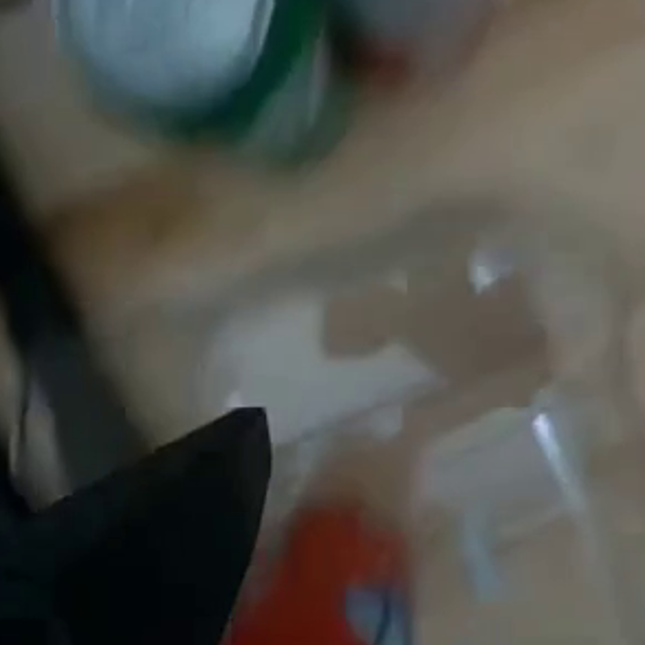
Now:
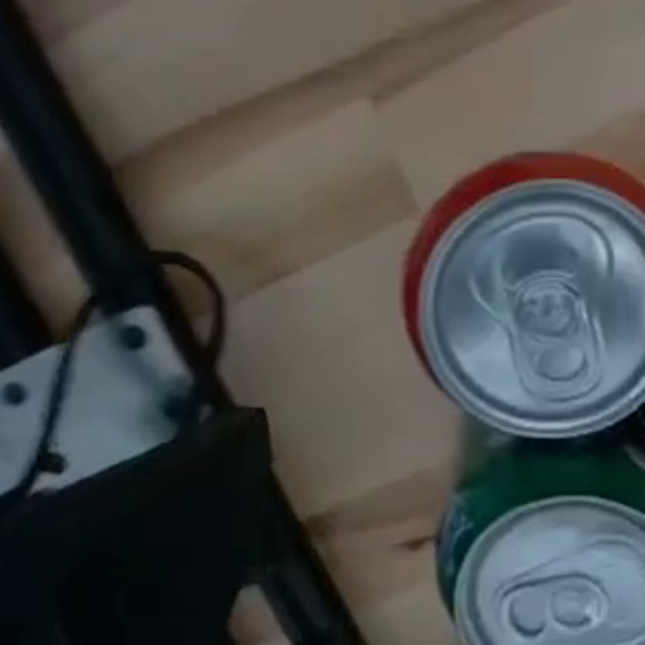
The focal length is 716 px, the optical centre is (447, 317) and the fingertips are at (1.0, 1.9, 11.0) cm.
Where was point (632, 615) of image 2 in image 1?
[214, 20]
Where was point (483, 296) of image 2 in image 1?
out of view
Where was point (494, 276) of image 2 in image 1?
out of view
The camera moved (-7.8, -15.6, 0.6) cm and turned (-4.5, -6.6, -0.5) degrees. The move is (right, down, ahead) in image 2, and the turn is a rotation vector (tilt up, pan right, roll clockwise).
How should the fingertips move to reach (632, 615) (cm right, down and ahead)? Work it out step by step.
In image 1: (214, 20)
Lens distortion: small
Without the rotation = (214, 20) rotated by (4.5, 6.6, 0.5) degrees = (298, -40)
Shift in y = -40 - 615 = -655 px
Pixels from centre = -40 - 317 = -357 px
Depth = (focal length * move down - pixels from centre * move ahead) / shift = (716 * (-15.6) - (-357) * 0.6) / (-655) = (-11169.6 - (-214.2)) / (-655) = -10955.4 / (-655) = 16.7 cm
Right of the camera = (x - centre x) * depth / focal length = (632 - 447) * 16.7 / 716 = 4.3 cm
Down from the camera = (y - centre y) * depth / focal length = (615 - 317) * 16.7 / 716 = 7.0 cm
Offset = (right, down, depth) - fingertips = (4.3, 7.0, 16.7) - (1.0, 1.9, 11.0) = (3.3, 5.1, 5.7) cm
Would the fingertips close on that exact spot? no
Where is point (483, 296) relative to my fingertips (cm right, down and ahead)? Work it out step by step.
In image 1: out of view, so can't triangulate
Depth ~ 15.4 cm
Right of the camera = (x - centre x) * depth / focal length = (483 - 447) * 15.4 / 716 = 0.8 cm
Down from the camera = (y - centre y) * depth / focal length = (296 - 317) * 15.4 / 716 = -0.5 cm
Offset = (right, down, depth) - fingertips = (0.8, -0.5, 15.4) - (1.0, 1.9, 11.0) = (-0.2, -2.4, 4.4) cm
Would the fingertips close on that exact spot? no
